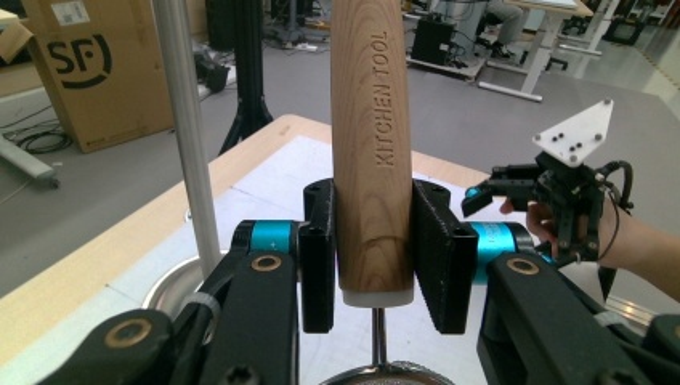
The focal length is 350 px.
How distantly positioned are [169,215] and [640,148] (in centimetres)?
301.4

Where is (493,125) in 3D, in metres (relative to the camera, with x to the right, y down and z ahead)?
(1.080, -0.459, 2.417)

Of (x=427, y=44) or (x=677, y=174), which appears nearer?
(x=677, y=174)

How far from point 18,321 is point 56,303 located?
30mm

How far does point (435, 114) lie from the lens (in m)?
2.472

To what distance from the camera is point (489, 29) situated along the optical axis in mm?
3603

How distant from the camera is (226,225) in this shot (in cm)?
46.4

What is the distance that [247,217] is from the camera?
480mm

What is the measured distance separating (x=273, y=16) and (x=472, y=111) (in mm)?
2345

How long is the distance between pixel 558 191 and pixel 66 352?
49.1 centimetres

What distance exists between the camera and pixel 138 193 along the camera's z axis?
4.854 ft

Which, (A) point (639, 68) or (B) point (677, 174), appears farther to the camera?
(A) point (639, 68)

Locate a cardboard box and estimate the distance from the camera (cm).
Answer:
[97,72], 155.4 cm

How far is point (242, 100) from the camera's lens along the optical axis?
4.461ft

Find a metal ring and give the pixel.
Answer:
[377,374]

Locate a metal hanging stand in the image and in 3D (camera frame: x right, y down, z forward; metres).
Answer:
[186, 137], at (-0.101, -0.036, 0.230)

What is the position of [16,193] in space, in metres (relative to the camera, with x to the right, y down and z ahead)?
(-1.303, 0.007, 1.395)

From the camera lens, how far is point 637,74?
159.76 inches

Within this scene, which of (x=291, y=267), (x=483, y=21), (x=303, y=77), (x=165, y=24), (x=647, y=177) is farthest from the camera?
(x=483, y=21)

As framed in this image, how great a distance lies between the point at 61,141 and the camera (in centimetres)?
172.2
